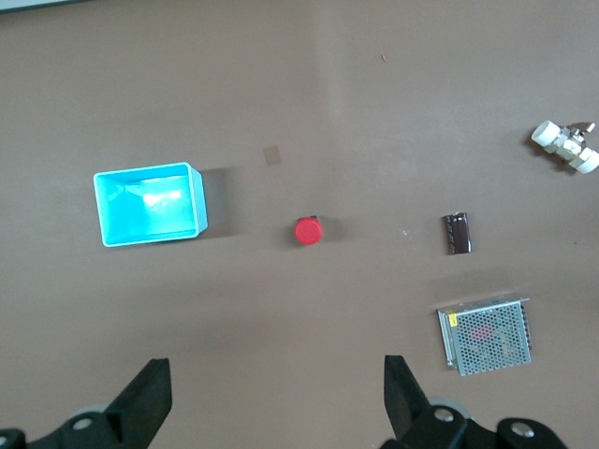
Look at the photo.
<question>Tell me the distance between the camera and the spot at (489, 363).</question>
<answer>Around 557mm.</answer>
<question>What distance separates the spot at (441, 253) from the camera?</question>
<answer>Around 580mm.</answer>
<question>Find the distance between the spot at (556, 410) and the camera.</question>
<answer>Around 587mm.</answer>
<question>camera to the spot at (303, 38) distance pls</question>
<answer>Around 567mm.</answer>
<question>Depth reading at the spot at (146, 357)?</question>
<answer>Around 609mm.</answer>
